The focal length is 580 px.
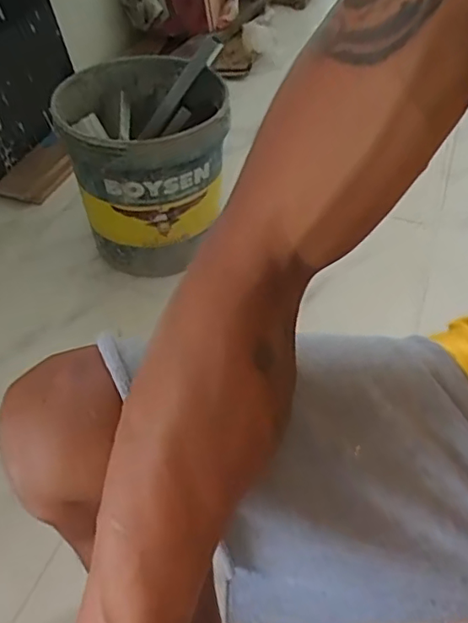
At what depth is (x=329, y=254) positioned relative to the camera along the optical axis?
0.965 ft

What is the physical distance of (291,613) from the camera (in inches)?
15.98

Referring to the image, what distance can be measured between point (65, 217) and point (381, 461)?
0.977 m

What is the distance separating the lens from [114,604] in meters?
0.258

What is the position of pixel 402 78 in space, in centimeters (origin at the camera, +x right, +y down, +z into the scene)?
(6.8, -9.4, 23.3)

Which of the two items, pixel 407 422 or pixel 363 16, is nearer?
pixel 363 16

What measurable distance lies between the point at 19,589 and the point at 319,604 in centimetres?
48.5

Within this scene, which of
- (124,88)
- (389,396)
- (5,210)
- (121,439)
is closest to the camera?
(121,439)

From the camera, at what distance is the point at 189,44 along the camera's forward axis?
1.637 m

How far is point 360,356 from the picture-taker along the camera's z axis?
1.263 feet

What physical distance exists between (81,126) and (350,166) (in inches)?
32.15

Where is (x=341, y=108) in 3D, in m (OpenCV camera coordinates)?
(0.047, -0.089, 0.253)

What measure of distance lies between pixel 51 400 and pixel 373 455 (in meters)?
0.195

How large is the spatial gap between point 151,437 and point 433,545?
201mm

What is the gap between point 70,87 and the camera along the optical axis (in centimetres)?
94.4

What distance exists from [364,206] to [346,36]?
73mm

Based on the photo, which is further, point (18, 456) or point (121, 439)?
point (18, 456)

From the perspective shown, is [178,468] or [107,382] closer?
[178,468]

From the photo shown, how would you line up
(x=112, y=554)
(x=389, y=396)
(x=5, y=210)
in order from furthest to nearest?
(x=5, y=210)
(x=389, y=396)
(x=112, y=554)

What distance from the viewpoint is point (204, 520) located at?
0.903ft

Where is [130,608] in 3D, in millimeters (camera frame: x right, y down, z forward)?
(-46, 131, 256)

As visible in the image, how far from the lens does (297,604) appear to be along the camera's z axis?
15.84 inches

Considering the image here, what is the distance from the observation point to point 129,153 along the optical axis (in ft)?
2.846
